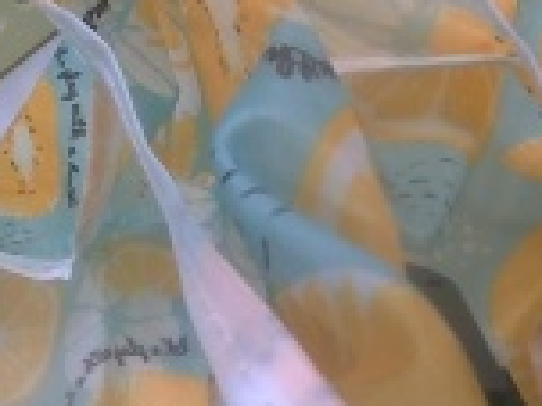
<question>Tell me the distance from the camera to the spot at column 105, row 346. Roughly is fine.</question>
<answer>8 inches</answer>
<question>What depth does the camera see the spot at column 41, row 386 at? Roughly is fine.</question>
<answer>8 inches</answer>
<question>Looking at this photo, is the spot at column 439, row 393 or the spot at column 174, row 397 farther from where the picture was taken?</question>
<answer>the spot at column 174, row 397</answer>
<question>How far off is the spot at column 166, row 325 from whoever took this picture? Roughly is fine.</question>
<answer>8 inches</answer>
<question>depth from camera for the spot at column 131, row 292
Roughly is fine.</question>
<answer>8 inches</answer>
